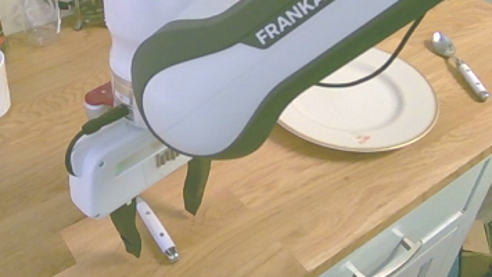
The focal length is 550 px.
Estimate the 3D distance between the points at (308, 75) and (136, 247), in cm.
33.7
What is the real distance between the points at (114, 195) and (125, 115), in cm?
7.5
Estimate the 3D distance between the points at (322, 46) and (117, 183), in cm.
26.2
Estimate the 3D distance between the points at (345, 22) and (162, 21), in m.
0.170
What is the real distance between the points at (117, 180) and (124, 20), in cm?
15.0
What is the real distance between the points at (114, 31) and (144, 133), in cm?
10.1
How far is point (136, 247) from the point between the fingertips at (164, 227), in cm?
5.2
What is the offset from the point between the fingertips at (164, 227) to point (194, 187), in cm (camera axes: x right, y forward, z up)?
3.4, -0.2, 4.5
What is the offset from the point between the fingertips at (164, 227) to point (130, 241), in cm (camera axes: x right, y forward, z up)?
-3.2, -4.9, 0.0
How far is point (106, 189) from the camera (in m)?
0.477
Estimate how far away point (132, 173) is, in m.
0.495
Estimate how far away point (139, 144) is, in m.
0.485
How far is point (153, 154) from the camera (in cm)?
50.5
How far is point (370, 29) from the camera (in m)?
0.277
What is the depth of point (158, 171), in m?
0.521
